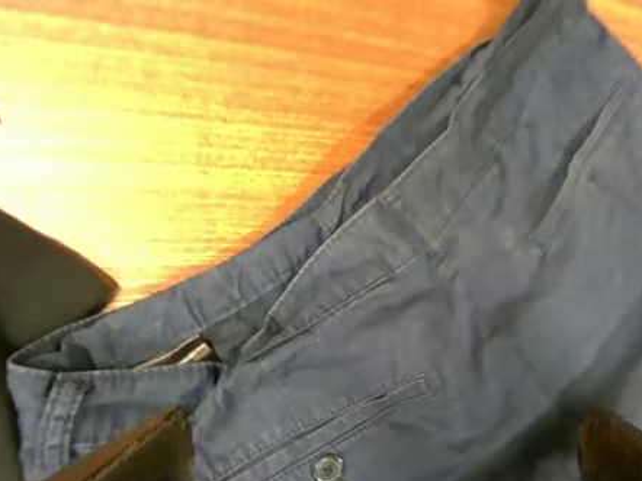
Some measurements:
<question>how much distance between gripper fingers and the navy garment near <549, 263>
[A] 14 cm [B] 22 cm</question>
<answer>B</answer>
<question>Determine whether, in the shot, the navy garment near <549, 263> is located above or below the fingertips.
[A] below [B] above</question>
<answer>B</answer>
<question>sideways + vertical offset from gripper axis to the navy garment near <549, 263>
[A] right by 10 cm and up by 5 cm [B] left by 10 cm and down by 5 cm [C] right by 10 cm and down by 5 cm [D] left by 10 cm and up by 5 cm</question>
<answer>C</answer>
